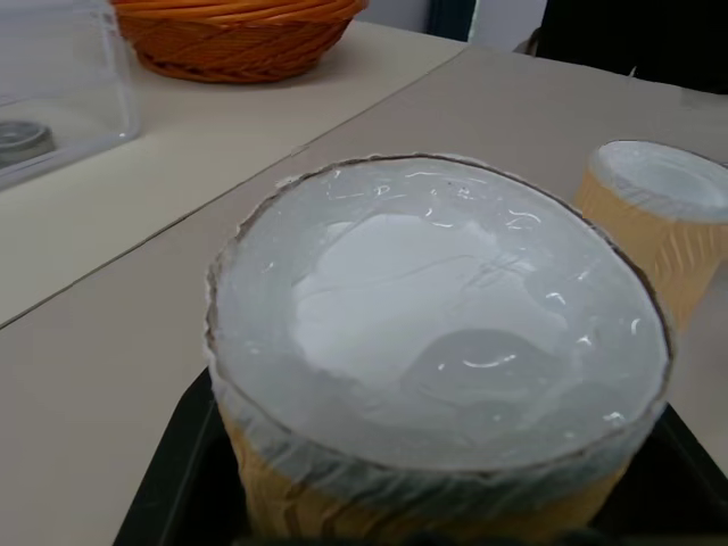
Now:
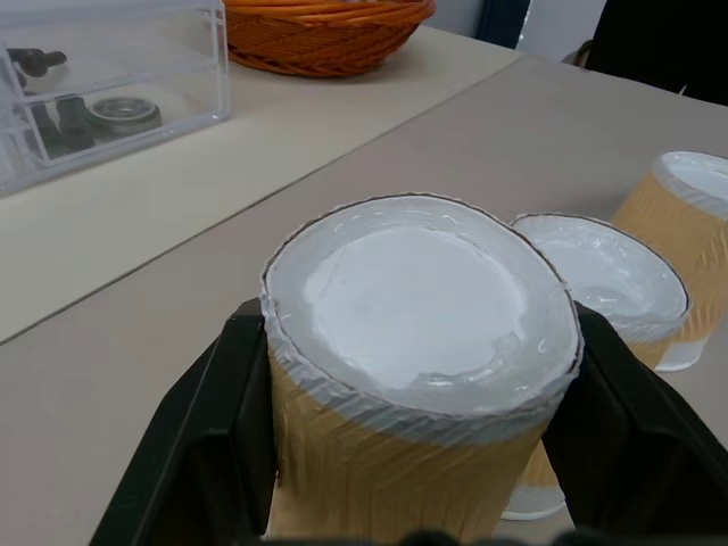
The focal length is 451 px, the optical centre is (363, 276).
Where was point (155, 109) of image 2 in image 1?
[44, 132]
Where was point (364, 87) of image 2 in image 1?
[296, 90]
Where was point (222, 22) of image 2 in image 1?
[113, 27]
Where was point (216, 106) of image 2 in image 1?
[122, 123]
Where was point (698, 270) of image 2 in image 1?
[650, 279]
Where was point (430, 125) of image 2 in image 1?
[366, 127]
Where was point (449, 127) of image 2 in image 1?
[387, 128]
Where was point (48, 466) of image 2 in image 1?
out of view
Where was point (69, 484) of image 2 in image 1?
out of view
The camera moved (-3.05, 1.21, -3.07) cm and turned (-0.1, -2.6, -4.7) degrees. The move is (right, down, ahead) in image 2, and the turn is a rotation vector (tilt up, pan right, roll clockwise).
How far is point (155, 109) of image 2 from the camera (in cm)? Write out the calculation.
Match in image 1: (44, 132)
Lens distortion: small
With the camera's turn undone = (44, 132) rotated by (0.1, 2.6, 4.7) degrees = (86, 111)
Shift in x = 86 − 155 = -69 px
Pixels from centre = 86 − 363 = -277 px
Depth = (focal length × move right − pixels from centre × move ahead) / shift = (451 × (-3.05) − (-277) × (-3.07)) / (-69) = (-1375.55 − 850.39) / (-69) = -2225.94 / (-69) = 32.3 cm
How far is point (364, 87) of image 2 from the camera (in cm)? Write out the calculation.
Match in image 1: (296, 90)
Lens distortion: small
With the camera's turn undone = (296, 90) rotated by (0.1, 2.6, 4.7) degrees = (332, 86)
Shift in x = 332 − 364 = -32 px
Pixels from centre = 332 − 363 = -31 px
Depth = (focal length × move right − pixels from centre × move ahead) / shift = (451 × (-3.05) − (-31) × (-3.07)) / (-32) = (-1375.55 − 95.17) / (-32) = -1470.72 / (-32) = 46.0 cm
